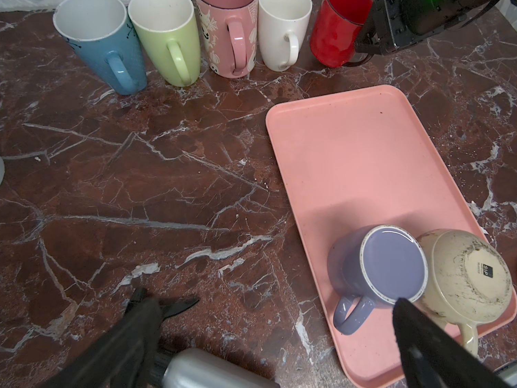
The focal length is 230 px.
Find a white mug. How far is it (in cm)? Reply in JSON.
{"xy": [285, 1], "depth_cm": 37.1}
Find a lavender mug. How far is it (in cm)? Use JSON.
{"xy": [377, 260], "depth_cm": 23.7}
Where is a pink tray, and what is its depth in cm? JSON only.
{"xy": [363, 170], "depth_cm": 37.2}
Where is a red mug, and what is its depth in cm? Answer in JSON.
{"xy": [347, 1], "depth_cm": 39.3}
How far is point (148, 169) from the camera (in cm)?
33.3
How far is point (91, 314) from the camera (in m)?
0.26
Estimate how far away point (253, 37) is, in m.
0.36
